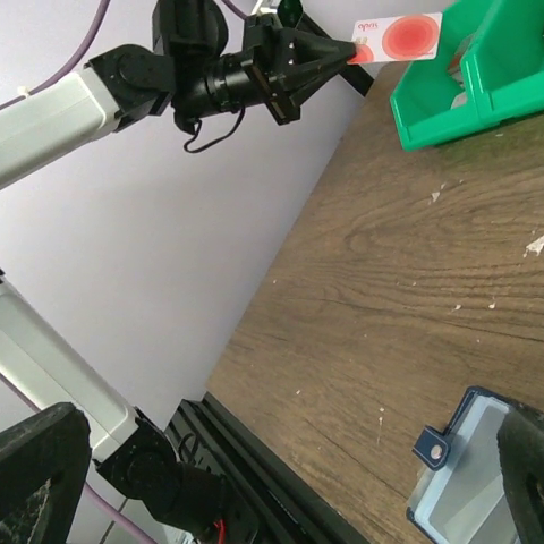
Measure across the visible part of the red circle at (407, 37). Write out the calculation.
Physical span ≈ 5.1 cm
Edges: (383, 37), (438, 37)
Span in pixels = 438 - 383 = 55 px
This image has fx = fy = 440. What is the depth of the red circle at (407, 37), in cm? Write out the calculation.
Depth = focal length · physical span / span in pixels = 440 · 5.1 / 55 = 40.8 cm
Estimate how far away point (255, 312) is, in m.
0.727
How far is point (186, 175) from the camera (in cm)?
77.8
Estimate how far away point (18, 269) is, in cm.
66.8
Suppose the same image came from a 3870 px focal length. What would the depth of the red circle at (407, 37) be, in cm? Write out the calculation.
Depth = focal length · physical span / span in pixels = 3870 · 5.1 / 55 = 358.9 cm
